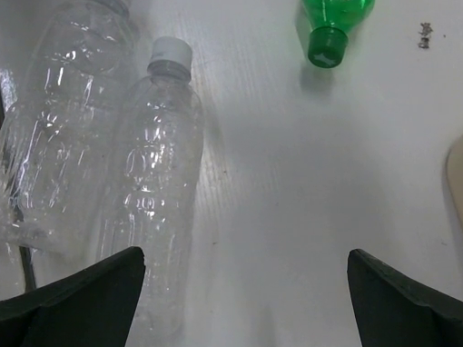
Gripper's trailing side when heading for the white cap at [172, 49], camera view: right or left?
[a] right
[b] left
a
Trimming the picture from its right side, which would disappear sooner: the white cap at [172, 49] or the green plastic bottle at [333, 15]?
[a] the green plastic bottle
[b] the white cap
a
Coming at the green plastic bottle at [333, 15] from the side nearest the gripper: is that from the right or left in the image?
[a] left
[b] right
a
